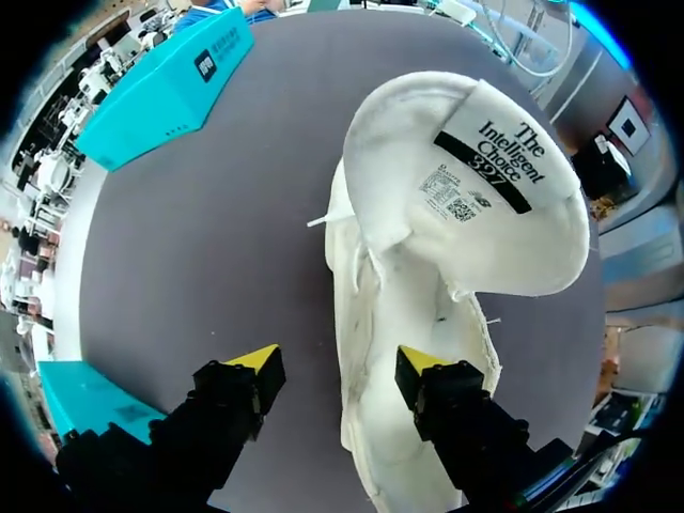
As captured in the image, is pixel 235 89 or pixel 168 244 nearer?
pixel 168 244

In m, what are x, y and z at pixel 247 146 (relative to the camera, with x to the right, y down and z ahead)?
(-0.115, -0.143, 0.238)

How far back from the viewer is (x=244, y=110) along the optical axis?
10.16 inches

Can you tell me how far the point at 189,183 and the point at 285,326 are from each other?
222 mm

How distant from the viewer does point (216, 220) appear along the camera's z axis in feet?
0.71

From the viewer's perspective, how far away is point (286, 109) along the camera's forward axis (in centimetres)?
25.0

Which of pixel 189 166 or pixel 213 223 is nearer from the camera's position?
pixel 213 223

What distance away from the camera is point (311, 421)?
0.17 metres

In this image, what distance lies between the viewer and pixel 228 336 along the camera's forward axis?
0.19 metres

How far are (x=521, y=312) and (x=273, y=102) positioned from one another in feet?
1.35

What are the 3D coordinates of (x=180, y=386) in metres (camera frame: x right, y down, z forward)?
(-0.181, 0.141, 0.179)

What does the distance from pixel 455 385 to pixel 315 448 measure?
0.586 feet

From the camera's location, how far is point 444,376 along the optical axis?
0.07m

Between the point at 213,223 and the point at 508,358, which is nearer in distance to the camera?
the point at 508,358

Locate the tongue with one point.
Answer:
(471, 182)

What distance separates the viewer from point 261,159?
0.23m

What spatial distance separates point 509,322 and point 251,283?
258mm

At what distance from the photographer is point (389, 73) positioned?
26.2 cm
